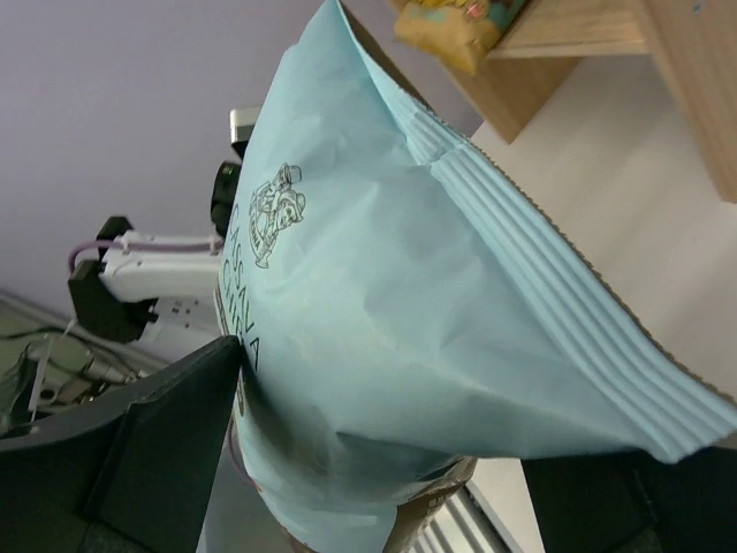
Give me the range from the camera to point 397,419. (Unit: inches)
approximately 3.3 in

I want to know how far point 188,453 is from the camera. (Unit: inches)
approximately 4.2 in

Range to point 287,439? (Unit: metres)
approximately 0.124 m

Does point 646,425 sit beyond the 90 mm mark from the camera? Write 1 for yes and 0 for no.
0

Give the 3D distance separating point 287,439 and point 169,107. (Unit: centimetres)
approximately 74.1 cm

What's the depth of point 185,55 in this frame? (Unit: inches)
approximately 27.5 in

